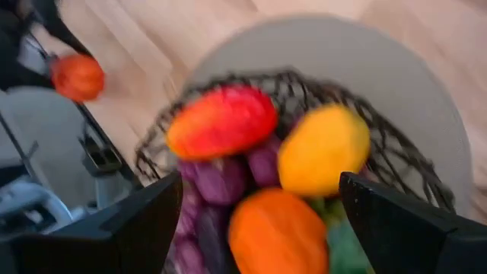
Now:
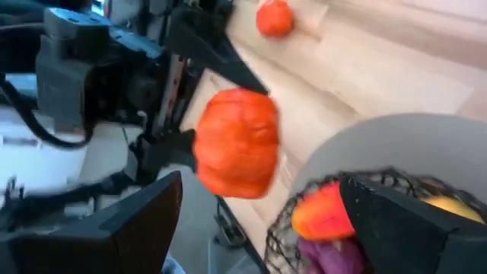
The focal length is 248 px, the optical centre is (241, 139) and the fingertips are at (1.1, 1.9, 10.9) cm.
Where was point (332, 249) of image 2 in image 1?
[213, 169]
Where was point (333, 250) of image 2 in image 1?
[214, 169]
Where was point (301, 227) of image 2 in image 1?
[177, 146]
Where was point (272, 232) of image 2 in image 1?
[144, 154]
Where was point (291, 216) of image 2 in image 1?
[167, 134]
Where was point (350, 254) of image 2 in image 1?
[232, 173]
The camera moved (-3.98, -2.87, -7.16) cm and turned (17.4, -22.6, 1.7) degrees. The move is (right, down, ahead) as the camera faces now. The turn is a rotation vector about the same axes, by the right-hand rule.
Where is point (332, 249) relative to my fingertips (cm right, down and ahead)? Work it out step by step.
Same point in image 1: (213, 169)
Lens distortion: small, but the point shifts too little to triangulate reliably
Depth by eye ≈ 27.7 cm
Right of the camera ≈ 10.4 cm
Down from the camera ≈ 12.4 cm
From the fingertips = (right, down, depth) − fingertips = (10.4, 12.4, 27.7) − (1.1, 1.9, 10.9) = (9.3, 10.5, 16.8) cm
Between the fingers? no
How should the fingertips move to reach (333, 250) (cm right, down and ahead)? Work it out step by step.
Same point in image 1: (214, 169)
Lens distortion: small, but the point shifts too little to triangulate reliably
Depth by eye ≈ 27.7 cm
Right of the camera ≈ 10.4 cm
Down from the camera ≈ 12.5 cm
From the fingertips = (right, down, depth) − fingertips = (10.4, 12.5, 27.7) − (1.1, 1.9, 10.9) = (9.3, 10.6, 16.8) cm
Between the fingers? no
